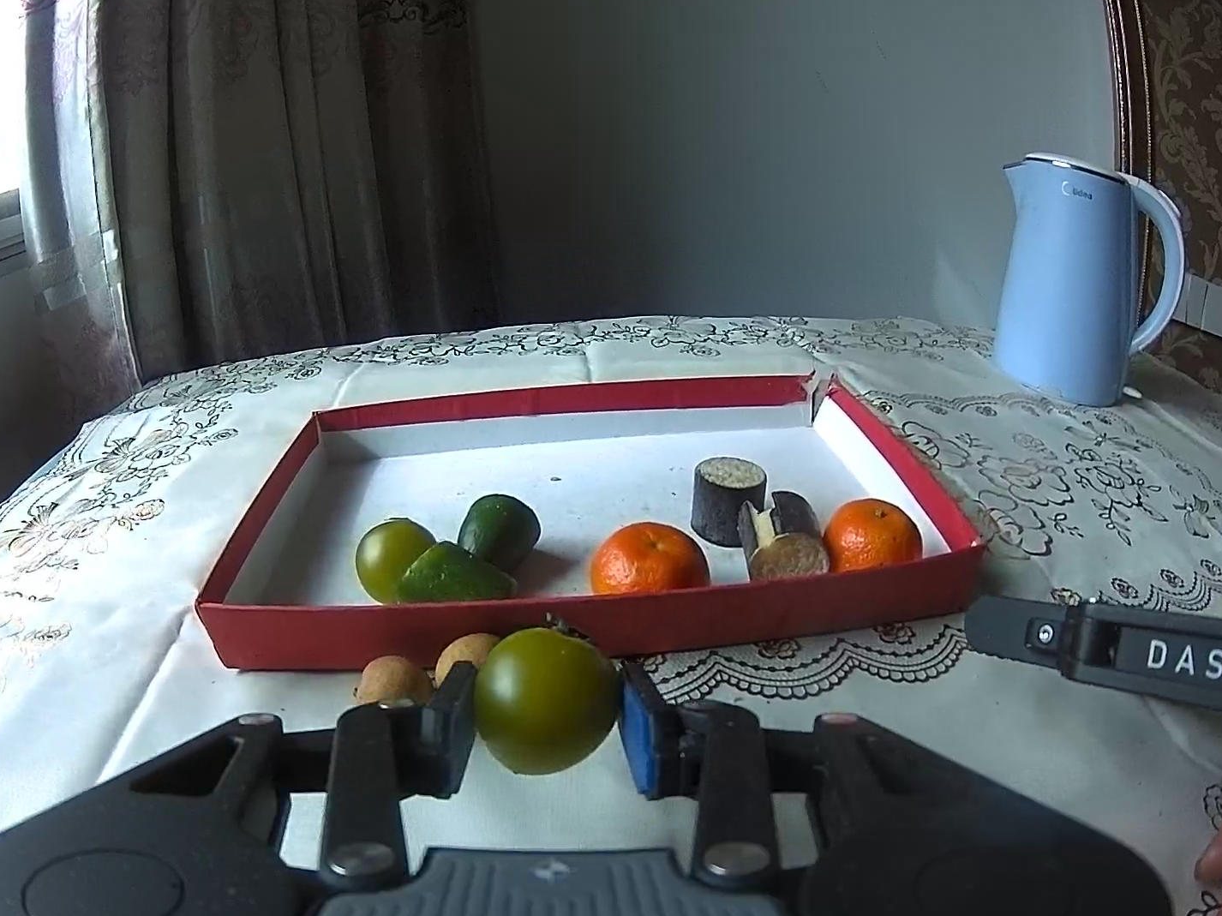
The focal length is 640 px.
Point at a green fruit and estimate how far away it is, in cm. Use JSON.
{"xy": [547, 696], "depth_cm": 12.9}
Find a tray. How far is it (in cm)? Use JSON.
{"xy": [599, 459], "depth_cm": 35.1}
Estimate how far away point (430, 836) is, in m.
0.17
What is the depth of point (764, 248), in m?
1.05
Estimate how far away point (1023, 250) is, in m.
0.44
